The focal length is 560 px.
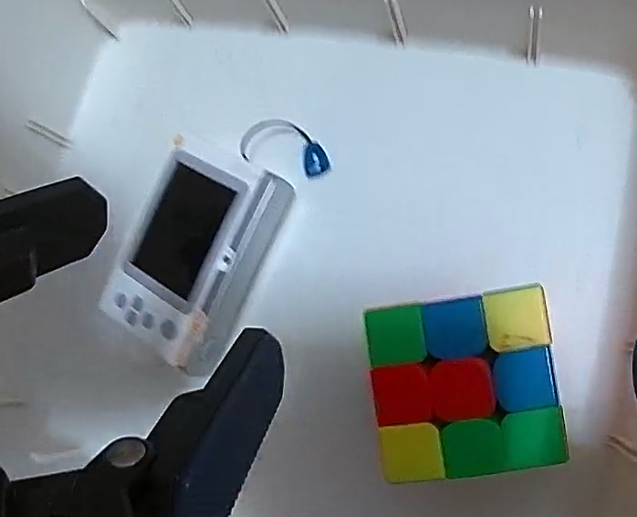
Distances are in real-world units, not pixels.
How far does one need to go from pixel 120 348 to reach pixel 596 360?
0.675 feet

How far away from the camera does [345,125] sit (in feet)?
0.763

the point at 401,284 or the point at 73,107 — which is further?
the point at 73,107

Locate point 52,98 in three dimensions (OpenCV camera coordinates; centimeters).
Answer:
(-14.5, -7.7, 26.7)

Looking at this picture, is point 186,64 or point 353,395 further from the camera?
point 186,64

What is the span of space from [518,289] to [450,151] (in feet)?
0.275

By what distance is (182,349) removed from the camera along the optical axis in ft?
0.709

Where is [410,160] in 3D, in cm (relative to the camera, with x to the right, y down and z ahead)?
(3.6, -3.9, 22.1)

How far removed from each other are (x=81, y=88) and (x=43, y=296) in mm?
112

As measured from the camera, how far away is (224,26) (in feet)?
0.858

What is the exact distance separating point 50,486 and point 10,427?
22.4 cm

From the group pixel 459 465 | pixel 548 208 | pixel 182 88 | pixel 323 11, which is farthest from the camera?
pixel 182 88

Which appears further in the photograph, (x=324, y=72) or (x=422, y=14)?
(x=324, y=72)

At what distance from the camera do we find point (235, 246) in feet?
0.708

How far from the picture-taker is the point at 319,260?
0.746 feet

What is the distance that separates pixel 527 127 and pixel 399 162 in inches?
2.10

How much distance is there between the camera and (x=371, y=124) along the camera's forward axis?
0.750 ft

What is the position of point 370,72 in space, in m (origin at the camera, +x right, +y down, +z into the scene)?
(0.021, -0.080, 0.233)

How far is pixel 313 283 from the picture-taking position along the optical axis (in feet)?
0.744

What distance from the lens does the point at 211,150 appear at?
8.84 inches

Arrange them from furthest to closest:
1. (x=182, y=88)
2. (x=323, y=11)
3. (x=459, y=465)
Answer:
(x=182, y=88), (x=323, y=11), (x=459, y=465)

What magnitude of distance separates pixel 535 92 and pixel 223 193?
13.2 centimetres

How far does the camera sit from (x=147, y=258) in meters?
0.227
